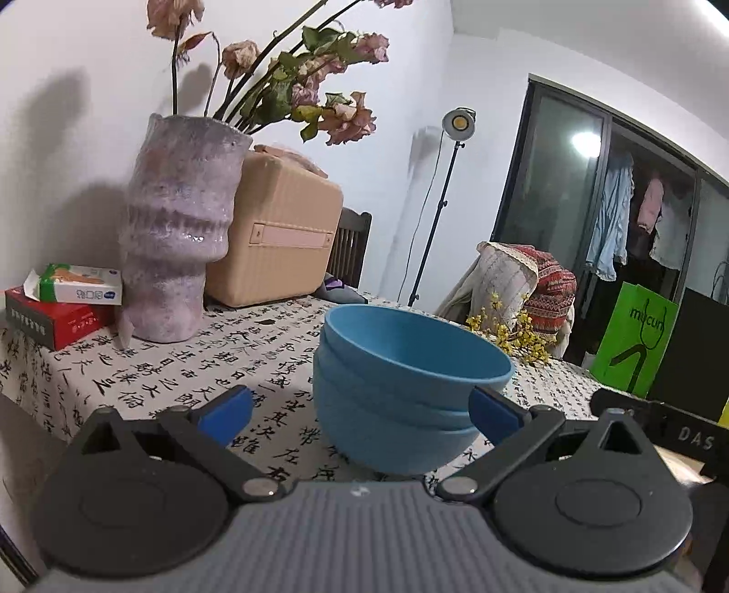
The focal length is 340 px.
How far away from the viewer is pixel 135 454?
0.06 metres

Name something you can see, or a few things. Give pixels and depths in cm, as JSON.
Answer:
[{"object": "tan case", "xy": [283, 227], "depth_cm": 53.6}, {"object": "patterned tablecloth", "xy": [159, 365], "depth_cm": 30.1}]

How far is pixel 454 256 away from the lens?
6.974ft

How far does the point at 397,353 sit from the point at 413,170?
1978mm

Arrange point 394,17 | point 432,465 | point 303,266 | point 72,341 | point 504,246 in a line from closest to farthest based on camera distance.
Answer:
point 432,465 < point 72,341 < point 303,266 < point 394,17 < point 504,246

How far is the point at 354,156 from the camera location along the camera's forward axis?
1177 millimetres

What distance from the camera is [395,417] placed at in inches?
7.93

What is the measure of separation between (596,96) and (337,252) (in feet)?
7.69

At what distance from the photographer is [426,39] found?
1.44 metres

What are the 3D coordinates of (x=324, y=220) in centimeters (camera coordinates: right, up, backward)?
(-7.4, 16.4, -65.9)

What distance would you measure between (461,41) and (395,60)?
1.34m

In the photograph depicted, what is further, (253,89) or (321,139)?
(321,139)

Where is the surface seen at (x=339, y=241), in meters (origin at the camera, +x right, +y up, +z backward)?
(-0.085, 0.230, -1.246)

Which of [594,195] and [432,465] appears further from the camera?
[594,195]

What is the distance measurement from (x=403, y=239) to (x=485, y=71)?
1440 millimetres

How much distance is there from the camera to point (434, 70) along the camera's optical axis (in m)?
1.79

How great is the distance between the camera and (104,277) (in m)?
0.32

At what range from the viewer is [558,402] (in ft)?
1.71
